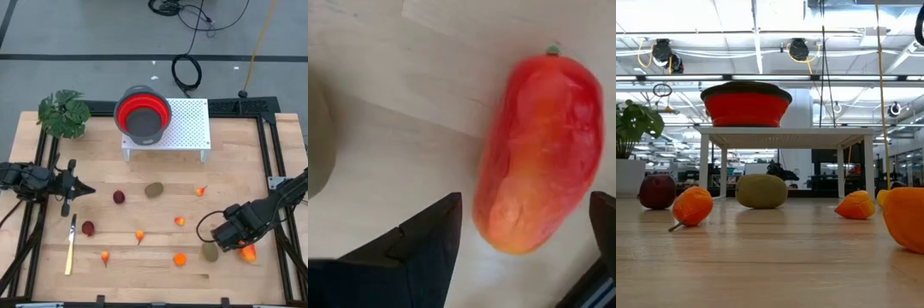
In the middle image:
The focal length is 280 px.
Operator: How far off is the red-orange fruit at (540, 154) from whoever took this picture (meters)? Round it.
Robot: Around 0.12m.
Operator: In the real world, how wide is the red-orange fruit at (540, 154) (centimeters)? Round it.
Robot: Roughly 5cm.
